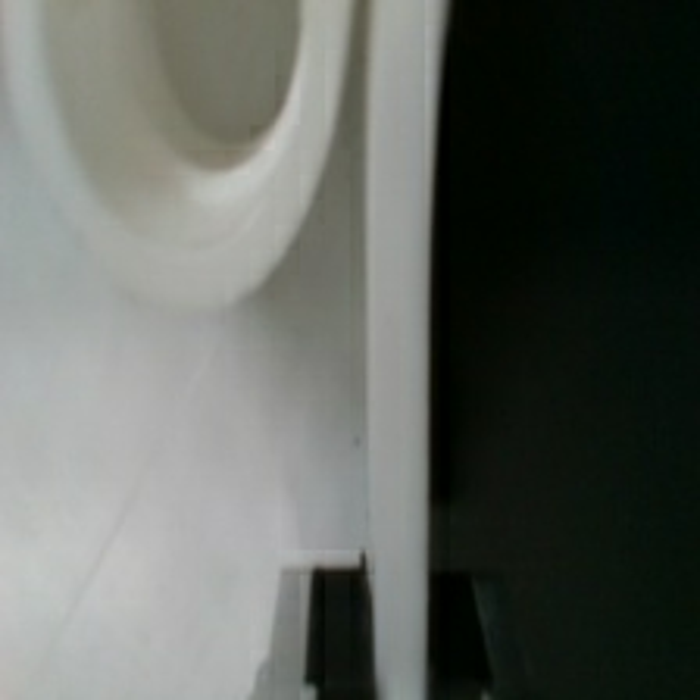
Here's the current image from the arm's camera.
Seen from the camera, the spot at pixel column 157, row 595 lies at a depth of 75 millimetres.
Seen from the camera, the spot at pixel column 639, row 560 lies at a depth of 96 millimetres.
Seen from the camera, the spot at pixel column 639, row 201 lies at a depth of 81 millimetres.
Seen from the camera, the spot at pixel column 682, row 645 lies at a depth of 100 millimetres.
Seen from the camera, the spot at pixel column 48, row 335 lies at a depth of 82 millimetres.
Seen from the camera, the spot at pixel column 192, row 35 lies at a depth of 71 millimetres.
The 3D distance between the spot at pixel column 639, row 201 and the spot at pixel column 623, row 589 comes to 44 millimetres.
